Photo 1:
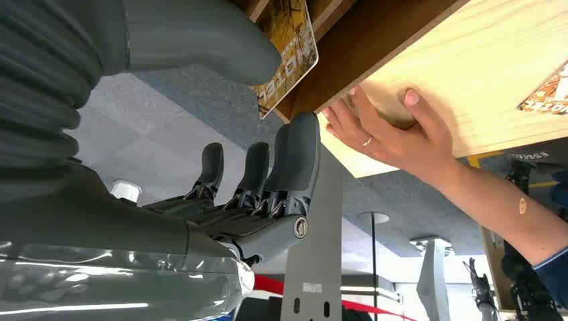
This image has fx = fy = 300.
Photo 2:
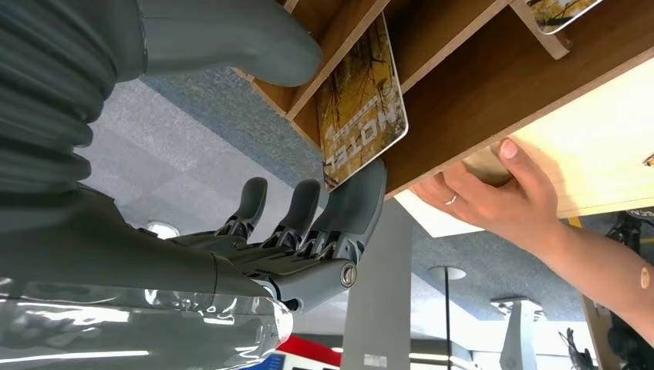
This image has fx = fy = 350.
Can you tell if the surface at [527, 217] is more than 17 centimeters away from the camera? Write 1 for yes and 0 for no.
1
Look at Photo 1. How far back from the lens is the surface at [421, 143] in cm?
~30.8 centimeters
